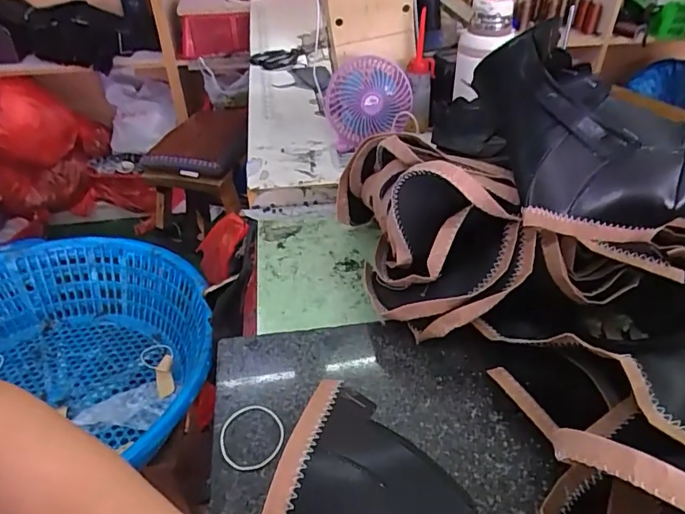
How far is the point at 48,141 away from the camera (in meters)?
1.53

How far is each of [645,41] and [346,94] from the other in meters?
1.31

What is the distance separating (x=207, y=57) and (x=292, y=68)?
60.0 cm

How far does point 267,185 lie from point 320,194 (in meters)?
0.07

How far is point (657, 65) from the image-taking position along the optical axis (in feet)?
5.32

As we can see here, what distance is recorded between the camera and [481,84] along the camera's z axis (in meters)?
0.52

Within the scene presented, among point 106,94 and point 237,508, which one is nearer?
point 237,508

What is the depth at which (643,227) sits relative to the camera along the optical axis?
17.12 inches

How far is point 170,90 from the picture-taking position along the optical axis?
5.304 feet

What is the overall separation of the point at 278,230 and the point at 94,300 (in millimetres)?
451

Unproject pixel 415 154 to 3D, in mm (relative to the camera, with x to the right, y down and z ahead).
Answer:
(71, -99, 482)

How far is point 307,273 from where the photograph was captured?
593mm

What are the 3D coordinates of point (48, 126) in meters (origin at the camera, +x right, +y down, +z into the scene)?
(-0.877, -0.390, 1.529)

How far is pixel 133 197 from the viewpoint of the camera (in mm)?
1709

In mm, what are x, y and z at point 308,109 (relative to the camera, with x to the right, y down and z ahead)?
(-58, -257, 877)

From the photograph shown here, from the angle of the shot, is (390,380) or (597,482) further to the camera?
(390,380)

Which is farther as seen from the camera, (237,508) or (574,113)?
(574,113)

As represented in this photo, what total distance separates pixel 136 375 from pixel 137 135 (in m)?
1.03

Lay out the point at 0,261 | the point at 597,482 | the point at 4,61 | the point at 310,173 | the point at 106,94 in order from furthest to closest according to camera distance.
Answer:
the point at 106,94 > the point at 4,61 > the point at 0,261 > the point at 310,173 > the point at 597,482

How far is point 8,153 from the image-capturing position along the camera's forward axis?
1429 millimetres

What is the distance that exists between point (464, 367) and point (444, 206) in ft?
0.54

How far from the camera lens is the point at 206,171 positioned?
1.21m

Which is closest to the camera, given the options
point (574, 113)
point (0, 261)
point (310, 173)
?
point (574, 113)
